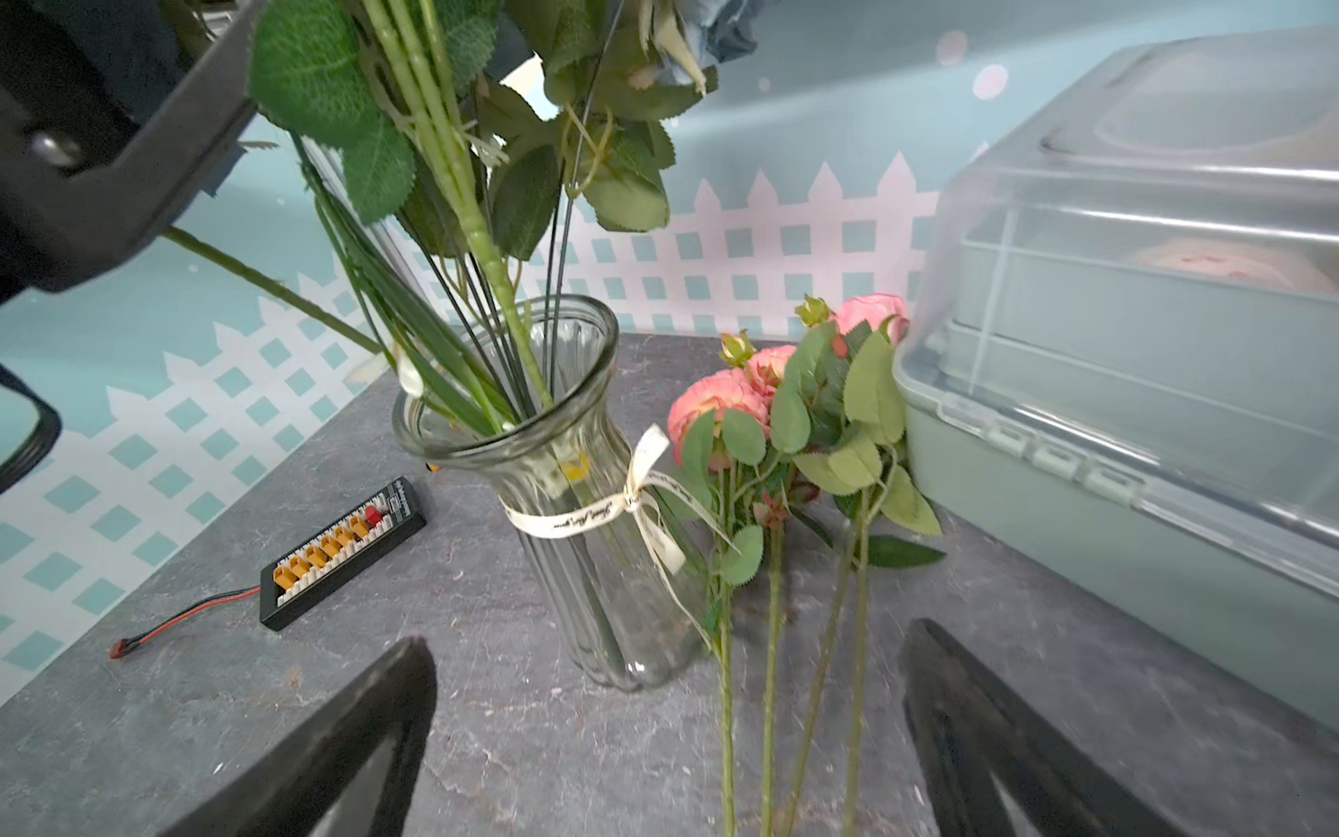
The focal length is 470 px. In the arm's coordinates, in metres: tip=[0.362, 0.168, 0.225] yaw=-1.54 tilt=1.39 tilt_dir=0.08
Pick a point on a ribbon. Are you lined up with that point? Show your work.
Ribbon: pixel (551, 527)
Spot straight below the gripper: below the image
Error right in the image ≈ -0.066 m
Error up in the image ≈ 0.092 m
Image right, in the arm's axes = (cos(yaw), sin(yaw)) = (cos(-1.54), sin(-1.54)) = (0.031, -1.000)
Image up, in the arm's axes = (-sin(yaw), cos(yaw)) = (1.000, 0.031)
Move = error right · image right + error up · image up = -0.066 · (0.031, -1.000) + 0.092 · (1.000, 0.031) = (0.090, 0.069) m
Target = tip + move = (0.362, 0.168) + (0.090, 0.069) = (0.452, 0.237) m
Length of the move = √(0.090² + 0.069²) = 0.113 m
Lined up (within 0.02 m)? 0.113 ≥ 0.02, so no
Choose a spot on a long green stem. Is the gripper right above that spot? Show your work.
Long green stem: pixel (778, 533)
Spot straight below the gripper: below the image
Error right in the image ≈ 0.038 m
Error up in the image ≈ 0.169 m
Image right, in the arm's axes = (cos(yaw), sin(yaw)) = (cos(-1.54), sin(-1.54)) = (0.031, -1.000)
Image up, in the arm's axes = (-sin(yaw), cos(yaw)) = (1.000, 0.031)
Move = error right · image right + error up · image up = 0.038 · (0.031, -1.000) + 0.169 · (1.000, 0.031) = (0.170, -0.033) m
Target = tip + move = (0.362, 0.168) + (0.170, -0.033) = (0.532, 0.135) m
Length of the move = √(0.170² + (-0.033)²) = 0.173 m
Lined up (within 0.02 m)? 0.173 ≥ 0.02, so no
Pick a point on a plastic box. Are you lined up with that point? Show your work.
Plastic box: pixel (1118, 356)
Spot straight below the gripper: below the image
Error right in the image ≈ 0.184 m
Error up in the image ≈ 0.125 m
Image right, in the arm's axes = (cos(yaw), sin(yaw)) = (cos(-1.54), sin(-1.54)) = (0.031, -1.000)
Image up, in the arm's axes = (-sin(yaw), cos(yaw)) = (1.000, 0.031)
Move = error right · image right + error up · image up = 0.184 · (0.031, -1.000) + 0.125 · (1.000, 0.031) = (0.131, -0.180) m
Target = tip + move = (0.362, 0.168) + (0.131, -0.180) = (0.493, -0.012) m
Length of the move = √(0.131² + (-0.180)²) = 0.223 m
Lined up (within 0.02 m)? 0.223 ≥ 0.02, so no
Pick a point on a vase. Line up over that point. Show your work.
Vase: pixel (555, 466)
Spot straight below the gripper: below the image
Error right in the image ≈ -0.051 m
Error up in the image ≈ 0.093 m
Image right, in the arm's axes = (cos(yaw), sin(yaw)) = (cos(-1.54), sin(-1.54)) = (0.031, -1.000)
Image up, in the arm's axes = (-sin(yaw), cos(yaw)) = (1.000, 0.031)
Move = error right · image right + error up · image up = -0.051 · (0.031, -1.000) + 0.093 · (1.000, 0.031) = (0.091, 0.054) m
Target = tip + move = (0.362, 0.168) + (0.091, 0.054) = (0.453, 0.222) m
Length of the move = √(0.091² + 0.054²) = 0.106 m
Lined up before moving (within 0.02 m)? 0.106 ≥ 0.02, so no
